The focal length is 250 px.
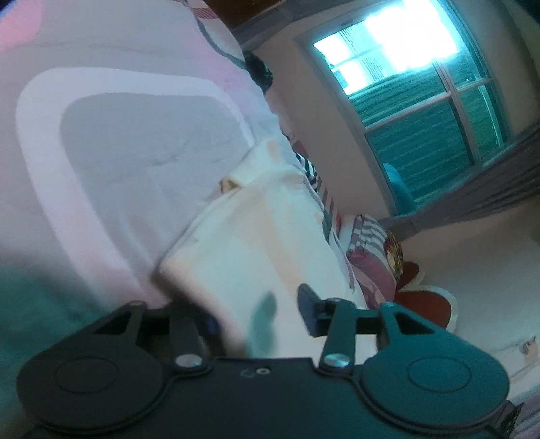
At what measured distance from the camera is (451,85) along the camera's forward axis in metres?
1.329

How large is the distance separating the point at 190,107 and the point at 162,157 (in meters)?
0.073

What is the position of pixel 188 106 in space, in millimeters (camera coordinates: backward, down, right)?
(-182, -100, -63)

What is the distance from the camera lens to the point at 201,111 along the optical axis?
0.197 meters

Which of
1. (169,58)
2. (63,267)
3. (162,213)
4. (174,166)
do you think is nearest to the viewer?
(63,267)

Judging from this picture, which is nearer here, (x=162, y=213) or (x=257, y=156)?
(x=162, y=213)

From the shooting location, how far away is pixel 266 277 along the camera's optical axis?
178 millimetres

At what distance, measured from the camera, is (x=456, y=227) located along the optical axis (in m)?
1.736

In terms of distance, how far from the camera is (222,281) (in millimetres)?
136

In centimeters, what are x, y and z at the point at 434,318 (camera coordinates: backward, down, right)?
(-128.8, 58.4, 110.4)

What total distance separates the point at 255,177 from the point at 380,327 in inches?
6.56

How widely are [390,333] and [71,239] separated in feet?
0.393

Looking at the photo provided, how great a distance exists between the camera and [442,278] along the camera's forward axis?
5.277 ft

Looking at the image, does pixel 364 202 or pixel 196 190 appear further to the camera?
pixel 364 202

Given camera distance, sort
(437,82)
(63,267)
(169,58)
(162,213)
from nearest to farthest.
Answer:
(63,267) < (162,213) < (169,58) < (437,82)

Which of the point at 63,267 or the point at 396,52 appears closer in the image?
the point at 63,267

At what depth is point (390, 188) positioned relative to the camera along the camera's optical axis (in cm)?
186.2

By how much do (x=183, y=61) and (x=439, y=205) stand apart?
82.45 inches

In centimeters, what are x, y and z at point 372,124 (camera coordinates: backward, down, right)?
(-170.3, -81.0, 82.9)

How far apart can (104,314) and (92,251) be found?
0.026 meters

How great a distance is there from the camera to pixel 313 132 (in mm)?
1779

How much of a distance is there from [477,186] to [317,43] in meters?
1.731

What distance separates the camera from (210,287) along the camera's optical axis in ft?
0.406
